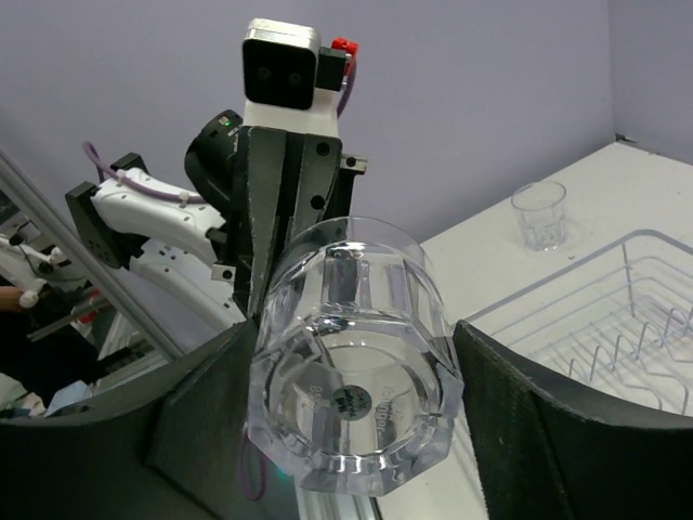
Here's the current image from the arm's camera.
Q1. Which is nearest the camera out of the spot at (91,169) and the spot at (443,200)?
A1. The spot at (91,169), I think.

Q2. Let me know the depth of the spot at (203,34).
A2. Approximately 61.4 centimeters.

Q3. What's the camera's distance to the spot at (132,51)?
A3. Estimated at 60.3 centimeters.

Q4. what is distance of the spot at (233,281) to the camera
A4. The camera is 25.3 centimeters from the spot at (233,281).

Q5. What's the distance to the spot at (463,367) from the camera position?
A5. It's about 13.6 centimeters away.

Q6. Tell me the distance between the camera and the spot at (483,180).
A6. That's 86.9 centimeters.

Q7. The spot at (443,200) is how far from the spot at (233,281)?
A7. It's about 68.2 centimeters.

